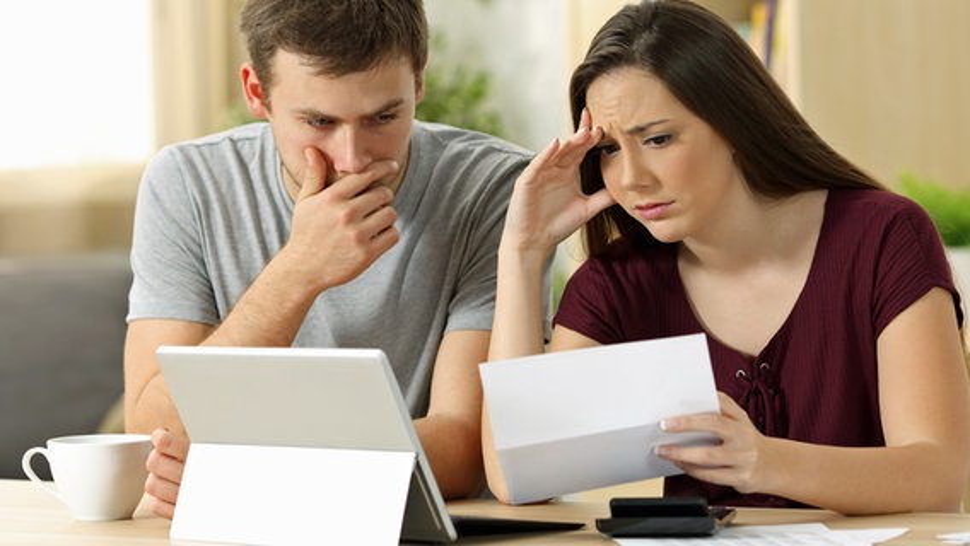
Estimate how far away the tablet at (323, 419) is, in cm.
162.5
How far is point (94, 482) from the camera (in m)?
1.763
